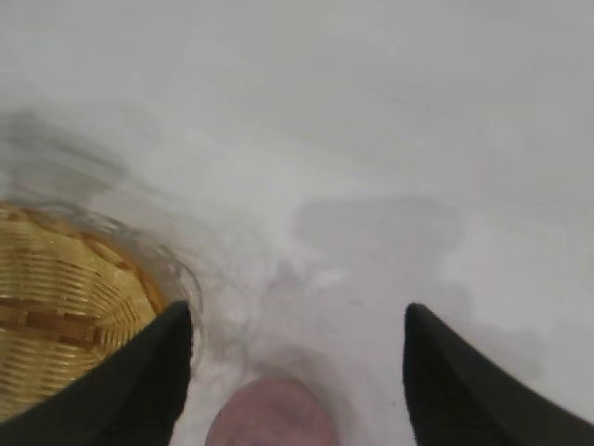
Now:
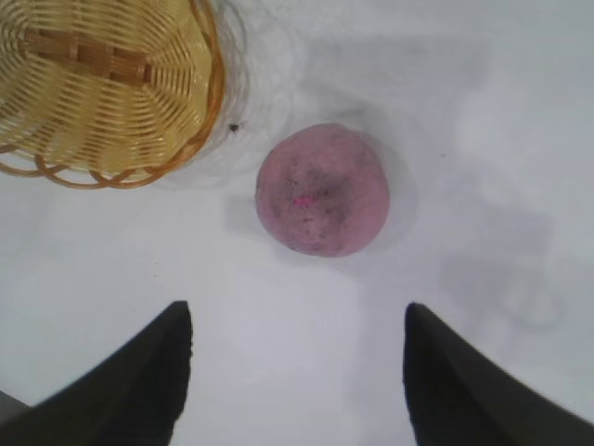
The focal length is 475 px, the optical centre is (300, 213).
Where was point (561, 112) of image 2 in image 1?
[504, 355]
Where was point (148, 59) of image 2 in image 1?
[98, 323]
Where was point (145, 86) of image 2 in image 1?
[95, 349]
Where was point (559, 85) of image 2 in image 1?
[496, 329]
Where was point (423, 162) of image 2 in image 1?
[380, 410]
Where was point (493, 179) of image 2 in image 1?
hidden
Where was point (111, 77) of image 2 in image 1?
[61, 341]
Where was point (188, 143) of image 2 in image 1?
hidden
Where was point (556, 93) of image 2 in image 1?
[495, 336]
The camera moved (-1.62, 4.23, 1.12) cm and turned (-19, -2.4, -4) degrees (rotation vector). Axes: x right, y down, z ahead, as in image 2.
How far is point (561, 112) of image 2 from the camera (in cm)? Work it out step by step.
Same point in image 1: (504, 355)
Lens distortion: small
With the camera's turn undone = (504, 355) rotated by (19, 2.4, 4) degrees = (513, 209)
Disparity in y = 209 - 112 = 97 px
Pixels from centre = 209 - 213 = -4 px
Depth = (focal length * move down - pixels from centre * move ahead) / disparity = (475 * 4.23 - (-4) * 1.12) / 97 = (2009.25 - (-4.48)) / 97 = 2013.73 / 97 = 20.8 cm
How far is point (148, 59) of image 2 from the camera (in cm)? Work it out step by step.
Same point in image 1: (98, 323)
Lens distortion: small
With the camera's turn undone = (98, 323) rotated by (19, 2.4, 4) degrees = (123, 150)
Disparity in y = 150 - 59 = 91 px
Pixels from centre = 150 - 213 = -63 px
Depth = (focal length * move down - pixels from centre * move ahead) / disparity = (475 * 4.23 - (-63) * 1.12) / 91 = (2009.25 - (-70.56)) / 91 = 2079.81 / 91 = 22.9 cm
